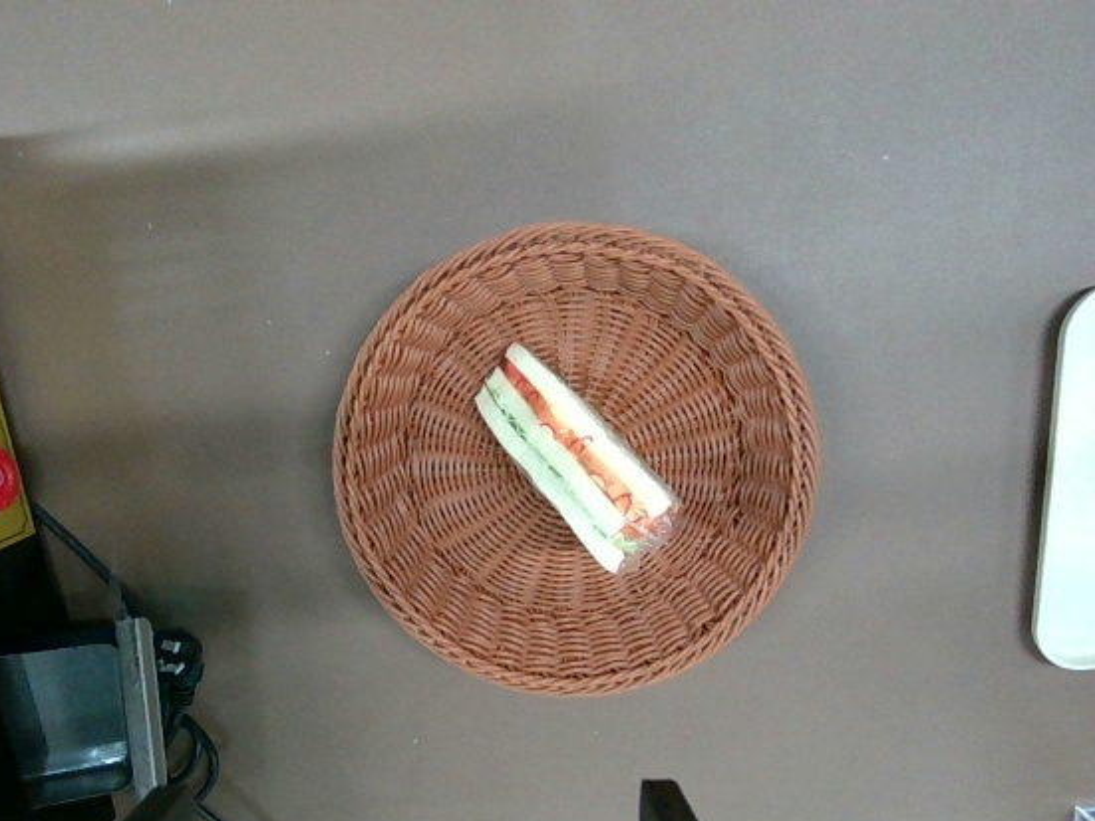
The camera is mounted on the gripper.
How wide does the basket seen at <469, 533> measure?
Best guess: 29.2 centimetres.
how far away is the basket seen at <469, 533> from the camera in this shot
52.3 centimetres, roughly.
